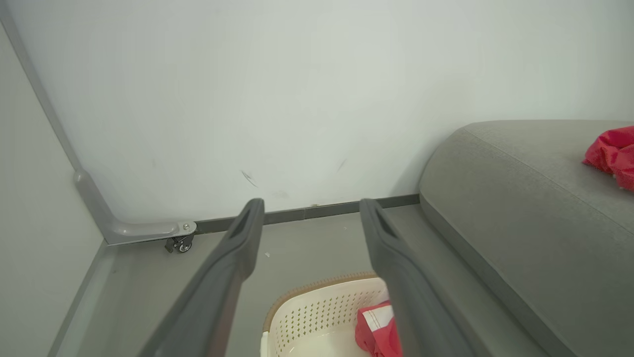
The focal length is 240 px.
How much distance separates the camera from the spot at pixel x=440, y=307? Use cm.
5.9 cm.
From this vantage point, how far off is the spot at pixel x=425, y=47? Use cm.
54.6 cm.
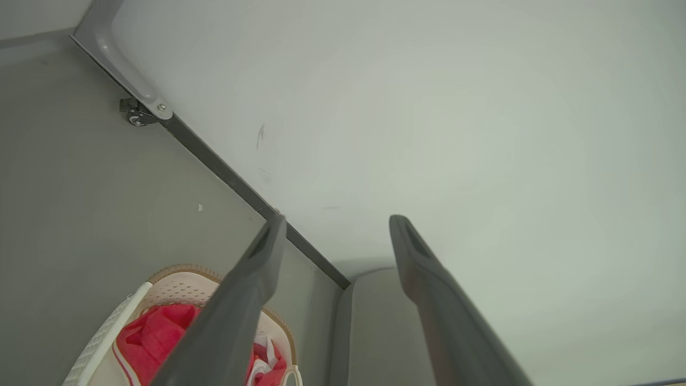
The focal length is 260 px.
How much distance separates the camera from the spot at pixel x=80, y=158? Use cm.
42.9 cm.
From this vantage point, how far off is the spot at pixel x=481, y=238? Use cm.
71.5 cm.
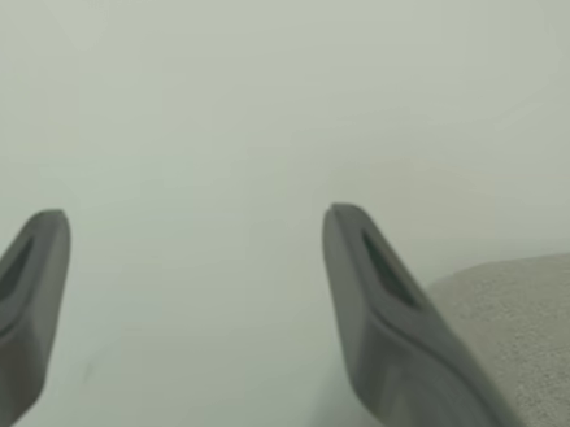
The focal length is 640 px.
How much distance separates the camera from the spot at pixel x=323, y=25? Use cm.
46.6 cm.
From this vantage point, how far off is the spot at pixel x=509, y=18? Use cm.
47.3 cm.
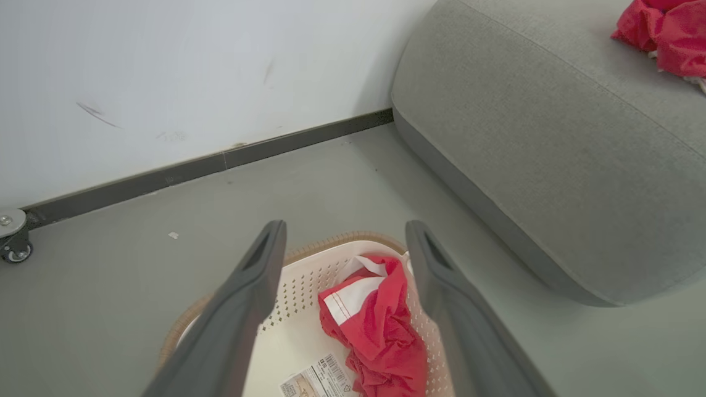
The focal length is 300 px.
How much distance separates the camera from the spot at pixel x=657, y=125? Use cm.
32.0 cm.
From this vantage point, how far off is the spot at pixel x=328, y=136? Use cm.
69.8 cm.
